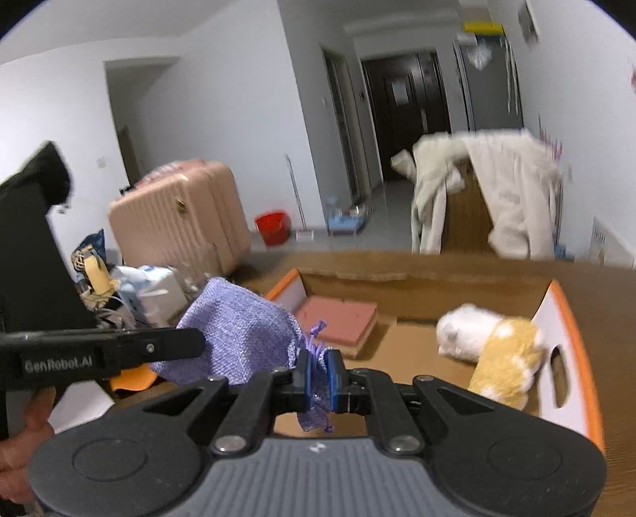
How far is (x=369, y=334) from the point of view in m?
0.334

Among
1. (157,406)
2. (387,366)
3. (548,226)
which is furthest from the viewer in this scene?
(548,226)

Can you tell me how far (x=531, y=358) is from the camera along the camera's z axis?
0.207 meters

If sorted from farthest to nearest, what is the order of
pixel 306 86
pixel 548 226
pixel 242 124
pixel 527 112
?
1. pixel 242 124
2. pixel 306 86
3. pixel 527 112
4. pixel 548 226

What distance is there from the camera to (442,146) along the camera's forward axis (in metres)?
0.856

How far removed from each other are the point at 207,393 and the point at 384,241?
2561mm

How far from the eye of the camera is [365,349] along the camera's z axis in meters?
0.335

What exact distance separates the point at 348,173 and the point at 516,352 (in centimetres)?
346.7

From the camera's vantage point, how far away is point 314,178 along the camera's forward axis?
264.9 cm

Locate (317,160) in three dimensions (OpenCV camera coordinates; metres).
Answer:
(-0.027, -1.214, 2.642)

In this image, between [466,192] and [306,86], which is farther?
[306,86]

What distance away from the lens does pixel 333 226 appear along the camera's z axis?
2.808 m

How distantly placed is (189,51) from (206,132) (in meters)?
1.096

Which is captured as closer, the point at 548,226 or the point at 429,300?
the point at 429,300

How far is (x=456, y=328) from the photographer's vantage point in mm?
273

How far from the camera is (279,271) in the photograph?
578mm

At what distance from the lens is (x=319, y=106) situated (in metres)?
2.611

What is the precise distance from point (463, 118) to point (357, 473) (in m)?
4.653

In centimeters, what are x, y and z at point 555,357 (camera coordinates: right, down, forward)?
(22.6, 6.7, 21.1)

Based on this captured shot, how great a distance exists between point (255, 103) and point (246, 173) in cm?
75.7

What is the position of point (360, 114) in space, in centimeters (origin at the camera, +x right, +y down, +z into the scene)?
(57.2, -244.4, 364.1)

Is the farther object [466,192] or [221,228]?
[466,192]

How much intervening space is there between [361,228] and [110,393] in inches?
108.80
